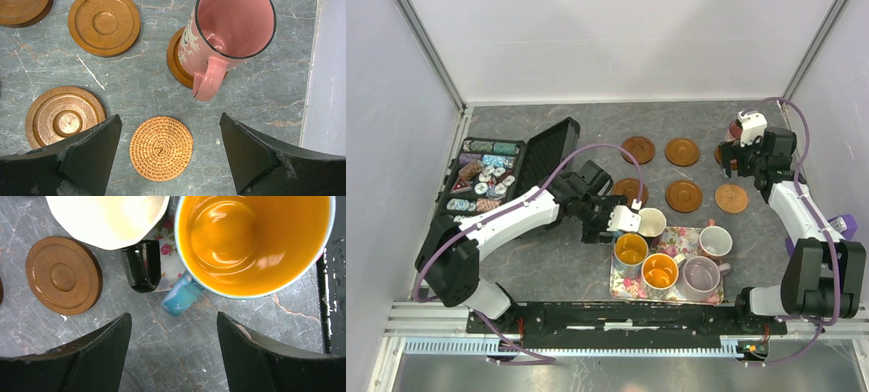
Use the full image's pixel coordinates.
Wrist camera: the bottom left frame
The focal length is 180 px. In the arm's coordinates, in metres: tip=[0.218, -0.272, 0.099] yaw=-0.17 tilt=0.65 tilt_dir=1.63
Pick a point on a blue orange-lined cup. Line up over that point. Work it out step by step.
Blue orange-lined cup: pixel (253, 241)
Spot straight below the gripper: (185, 292)
Offset right in the image ≈ 0.075 m
Offset up in the image ≈ 0.064 m
Image right, in the arm's axes = (cos(yaw), sin(yaw)) = (cos(-0.17), sin(-0.17)) = (0.986, -0.169)
Image up, in the arm's axes = (-sin(yaw), cos(yaw)) = (0.169, 0.986)
Move = offset right * image right + offset up * image up = 0.075 * (0.986, -0.169) + 0.064 * (0.169, 0.986) = (0.085, 0.050) m
Goal = tip + move = (0.218, -0.272) + (0.085, 0.050) = (0.303, -0.222) m
Length of the move = sqrt(0.085^2 + 0.050^2) = 0.099 m
Lined up before moving (within 0.02 m)? 0.099 >= 0.02, so no
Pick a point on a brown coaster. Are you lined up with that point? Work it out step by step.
Brown coaster: pixel (63, 275)
Spot straight below the gripper: (185, 292)
Offset right in the image ≈ -0.170 m
Offset up in the image ≈ 0.022 m
Image right, in the arm's axes = (cos(yaw), sin(yaw)) = (cos(-0.17), sin(-0.17)) = (0.986, -0.169)
Image up, in the arm's axes = (-sin(yaw), cos(yaw)) = (0.169, 0.986)
Move = offset right * image right + offset up * image up = -0.170 * (0.986, -0.169) + 0.022 * (0.169, 0.986) = (-0.164, 0.050) m
Goal = tip + move = (0.218, -0.272) + (-0.164, 0.050) = (0.054, -0.222) m
Length of the move = sqrt((-0.164)^2 + 0.050^2) = 0.171 m
Lined up (within 0.02 m)? 0.171 >= 0.02, so no
